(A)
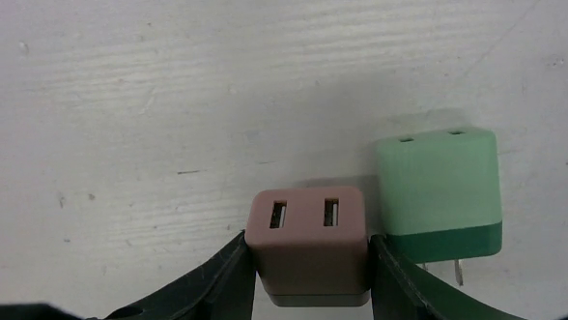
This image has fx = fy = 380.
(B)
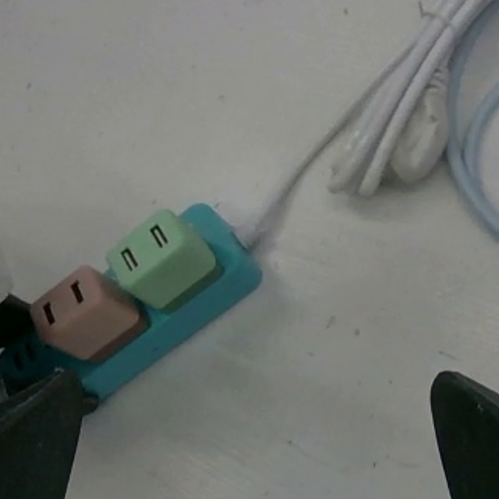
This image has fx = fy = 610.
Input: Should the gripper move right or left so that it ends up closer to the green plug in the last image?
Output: Left.
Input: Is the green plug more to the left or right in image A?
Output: Right.
